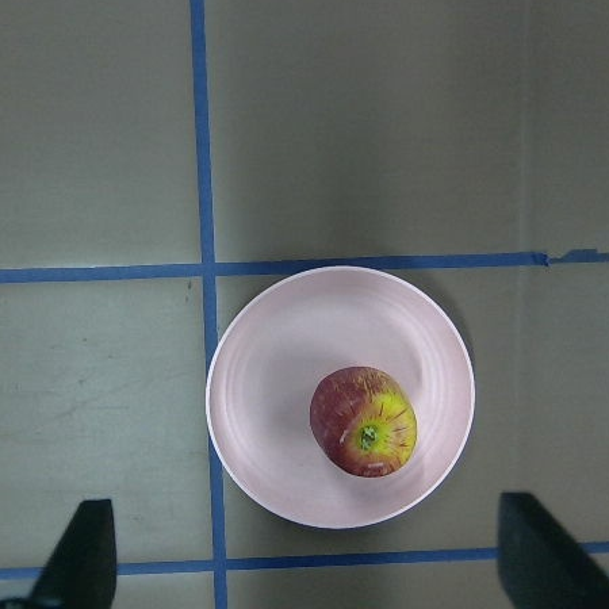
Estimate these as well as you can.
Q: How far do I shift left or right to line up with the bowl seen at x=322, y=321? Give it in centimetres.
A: Right by 4.0 centimeters.
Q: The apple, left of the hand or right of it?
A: Right.
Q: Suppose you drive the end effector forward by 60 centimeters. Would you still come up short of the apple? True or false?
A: False.
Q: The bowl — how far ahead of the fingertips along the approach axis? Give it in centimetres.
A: 31.2 centimeters.
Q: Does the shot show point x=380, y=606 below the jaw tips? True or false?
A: True.
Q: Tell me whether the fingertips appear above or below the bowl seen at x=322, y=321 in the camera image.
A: Below.
